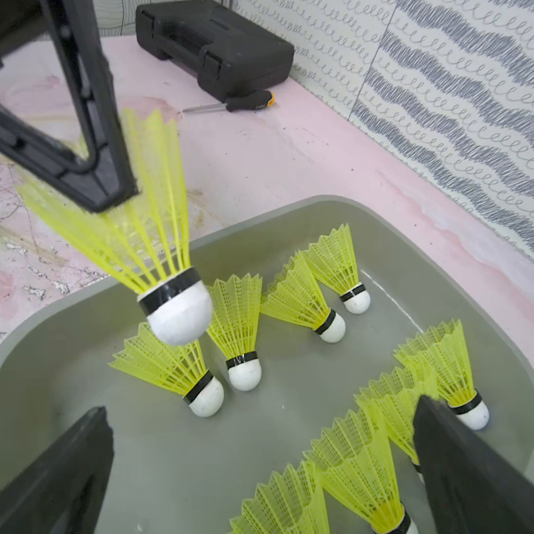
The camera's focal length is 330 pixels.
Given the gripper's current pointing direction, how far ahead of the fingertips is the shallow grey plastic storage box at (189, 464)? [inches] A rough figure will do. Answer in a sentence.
The remaining forward travel before the fingers are even with the shallow grey plastic storage box is 3 inches.
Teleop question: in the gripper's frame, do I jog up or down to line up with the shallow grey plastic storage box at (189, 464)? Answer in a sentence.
In the gripper frame, the vertical direction toward the shallow grey plastic storage box at (189, 464) is down.
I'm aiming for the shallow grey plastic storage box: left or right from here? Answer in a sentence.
To reach the shallow grey plastic storage box, the hand has to go left.
